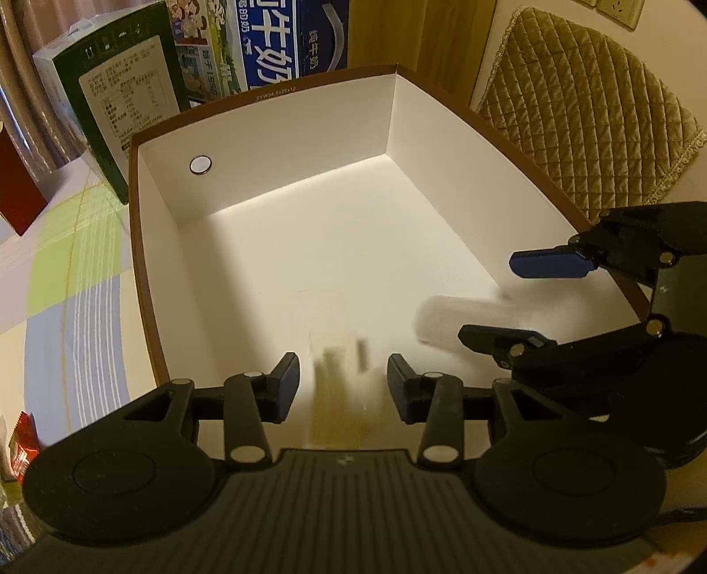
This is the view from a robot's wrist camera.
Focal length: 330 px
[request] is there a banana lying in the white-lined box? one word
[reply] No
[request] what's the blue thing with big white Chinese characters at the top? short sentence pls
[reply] It's a milk carton package.
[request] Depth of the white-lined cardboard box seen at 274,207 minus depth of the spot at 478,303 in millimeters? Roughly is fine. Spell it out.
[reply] forty-four millimetres
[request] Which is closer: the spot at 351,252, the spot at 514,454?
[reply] the spot at 514,454
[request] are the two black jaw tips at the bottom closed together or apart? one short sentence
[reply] The two jaw tips are apart, with a gap between them.
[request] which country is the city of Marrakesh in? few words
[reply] Morocco
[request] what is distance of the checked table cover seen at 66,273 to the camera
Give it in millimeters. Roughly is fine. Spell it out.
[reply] two hundred sixty-eight millimetres
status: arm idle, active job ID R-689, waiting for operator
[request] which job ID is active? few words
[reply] R-689
